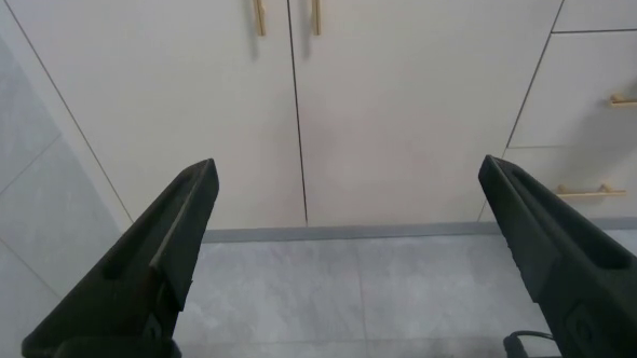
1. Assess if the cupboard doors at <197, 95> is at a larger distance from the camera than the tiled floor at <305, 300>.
No
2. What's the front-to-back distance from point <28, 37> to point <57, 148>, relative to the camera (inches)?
Approx. 4.0 in
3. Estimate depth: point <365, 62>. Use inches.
Approx. 23.0 in
